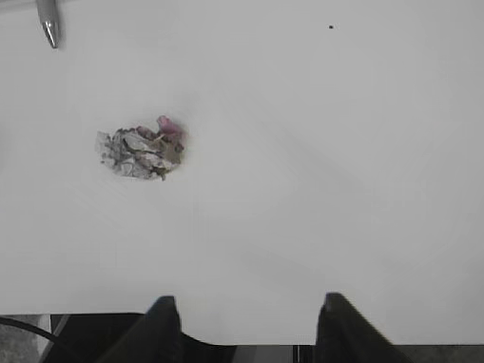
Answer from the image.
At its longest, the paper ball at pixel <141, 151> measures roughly 5.3 cm.
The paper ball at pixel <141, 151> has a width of 3.5 cm.
